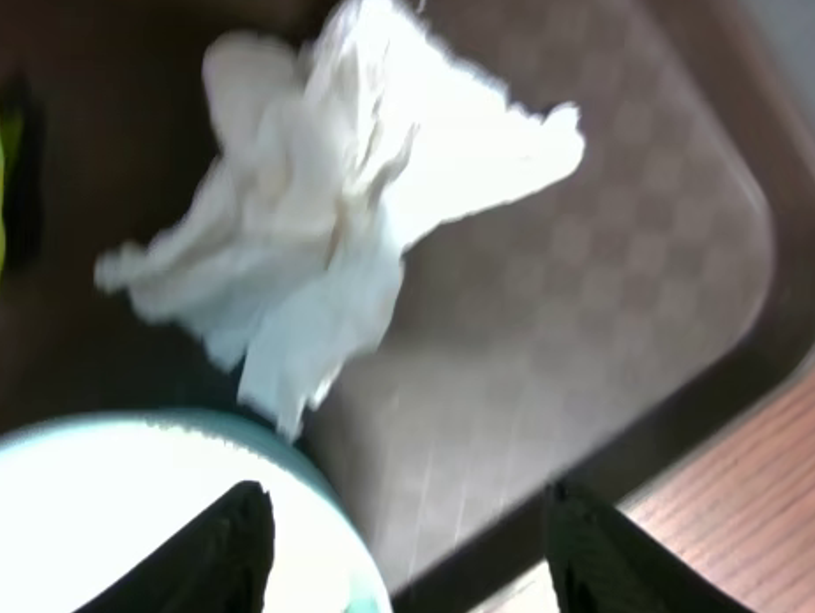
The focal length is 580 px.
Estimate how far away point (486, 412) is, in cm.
17.7
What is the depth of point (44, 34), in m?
0.159
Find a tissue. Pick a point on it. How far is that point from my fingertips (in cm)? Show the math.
Where the fingertips would meet: at (396, 510), depth ≈ 9.5 cm
Tissue: at (346, 198), depth ≈ 14.4 cm
Forward = object depth - fingertip depth = 14.4 - 9.5 = 4.9 cm
Right of the fingertips ≈ -1.3 cm
Down from the fingertips ≈ -6.1 cm
Distance = √(forward² + right² + down²) = √(4.9² + (-1.3)² + (-6.1)²) = 7.9 cm
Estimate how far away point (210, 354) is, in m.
0.165
